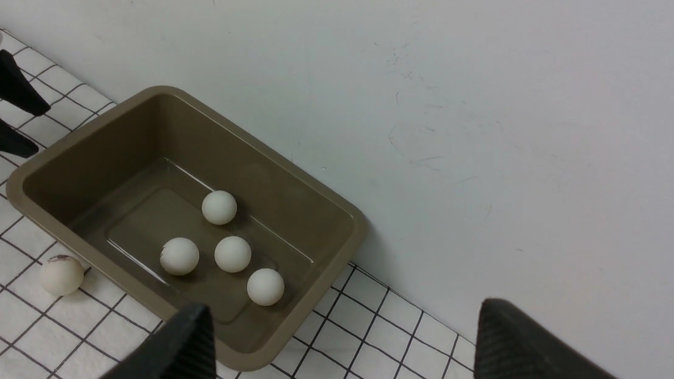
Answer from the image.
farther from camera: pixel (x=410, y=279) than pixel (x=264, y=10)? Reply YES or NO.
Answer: YES
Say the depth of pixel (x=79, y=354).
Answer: About 52.0 cm
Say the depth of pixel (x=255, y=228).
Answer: About 66.5 cm
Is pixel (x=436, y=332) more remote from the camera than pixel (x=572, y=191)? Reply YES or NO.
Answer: YES
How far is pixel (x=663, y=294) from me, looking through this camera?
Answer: About 48.6 cm
